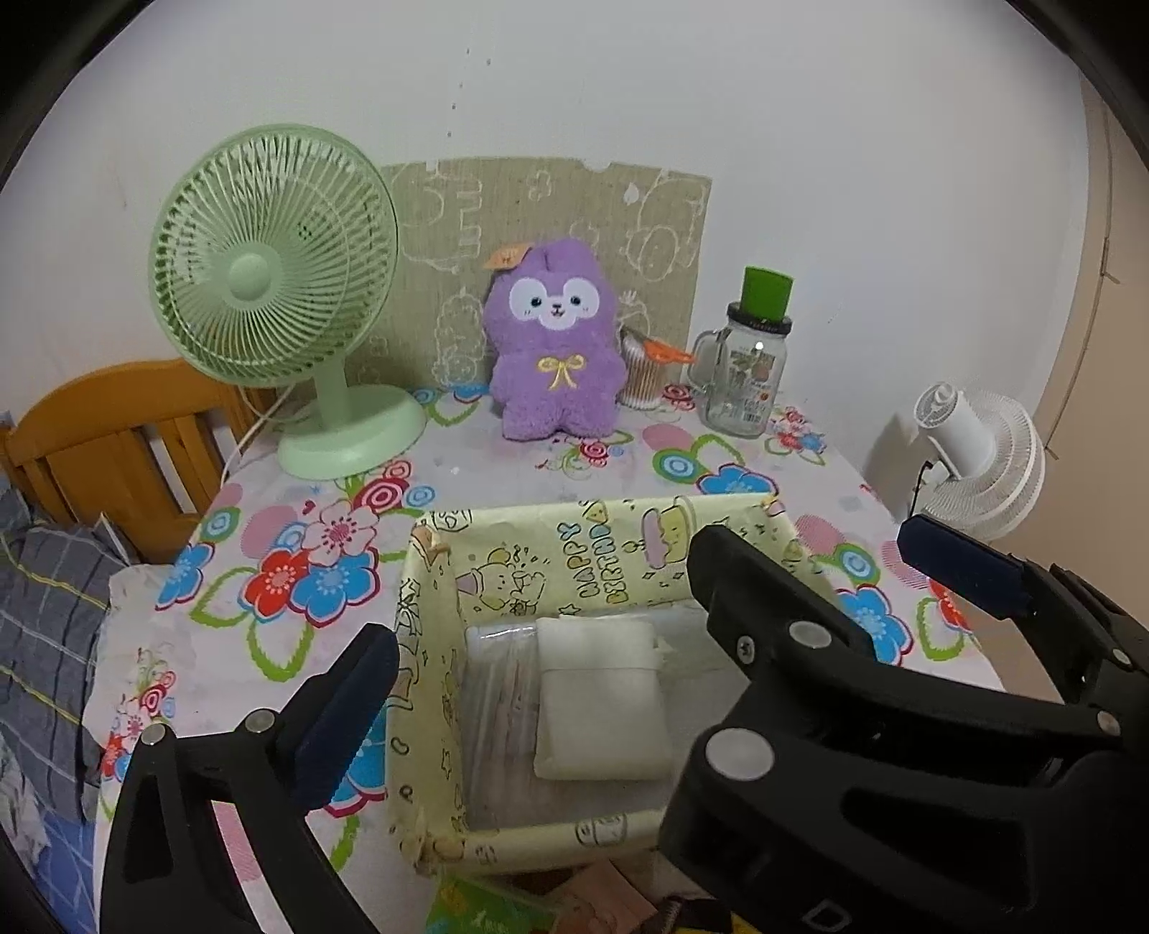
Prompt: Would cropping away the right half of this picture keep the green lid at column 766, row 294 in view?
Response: no

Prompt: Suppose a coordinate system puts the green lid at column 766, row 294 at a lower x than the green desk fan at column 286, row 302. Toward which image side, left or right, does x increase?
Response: left

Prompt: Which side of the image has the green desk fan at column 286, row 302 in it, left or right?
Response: left

